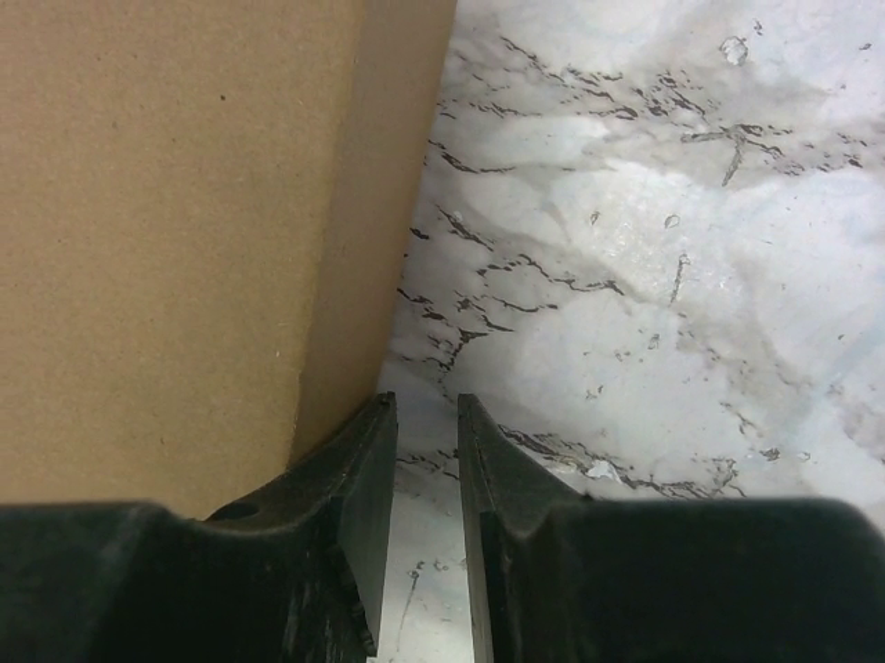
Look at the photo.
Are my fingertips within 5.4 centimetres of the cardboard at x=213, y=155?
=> No.
